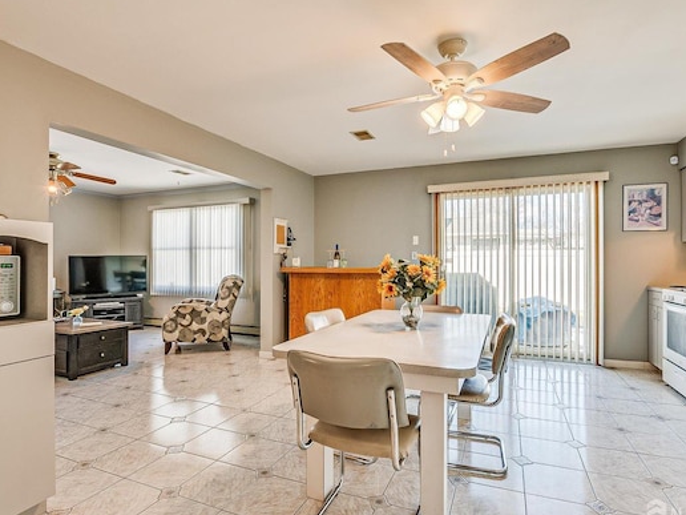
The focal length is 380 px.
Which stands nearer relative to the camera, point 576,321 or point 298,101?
point 298,101

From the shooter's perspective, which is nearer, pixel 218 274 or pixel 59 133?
pixel 59 133

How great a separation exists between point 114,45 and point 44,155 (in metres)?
0.80

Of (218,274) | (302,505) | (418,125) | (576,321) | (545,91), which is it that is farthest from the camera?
(218,274)

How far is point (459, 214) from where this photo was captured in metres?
5.05

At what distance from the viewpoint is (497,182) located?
4.75 metres

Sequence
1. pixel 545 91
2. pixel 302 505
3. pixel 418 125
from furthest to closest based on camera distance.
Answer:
pixel 418 125 > pixel 545 91 > pixel 302 505

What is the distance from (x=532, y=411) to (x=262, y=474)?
2201mm

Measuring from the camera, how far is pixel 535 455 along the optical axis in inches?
94.5

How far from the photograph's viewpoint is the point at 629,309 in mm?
4299

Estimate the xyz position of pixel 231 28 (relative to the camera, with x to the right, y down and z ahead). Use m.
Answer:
(-0.63, -1.31, 2.19)

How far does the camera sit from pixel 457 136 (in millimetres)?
4034

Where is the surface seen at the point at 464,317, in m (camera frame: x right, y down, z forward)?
(0.96, 0.47, 2.92)

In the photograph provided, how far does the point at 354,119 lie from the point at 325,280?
2198mm

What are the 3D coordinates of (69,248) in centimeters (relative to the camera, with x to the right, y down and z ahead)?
(-488, -17, 706)

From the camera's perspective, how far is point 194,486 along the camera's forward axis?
2201mm

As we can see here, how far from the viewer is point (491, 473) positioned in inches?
85.9

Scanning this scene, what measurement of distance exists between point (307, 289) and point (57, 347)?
9.30 feet

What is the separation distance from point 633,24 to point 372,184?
148 inches

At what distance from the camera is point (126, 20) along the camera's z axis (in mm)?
2132

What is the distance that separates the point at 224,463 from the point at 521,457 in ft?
6.23

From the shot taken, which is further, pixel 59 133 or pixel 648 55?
pixel 59 133

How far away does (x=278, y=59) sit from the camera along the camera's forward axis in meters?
2.51
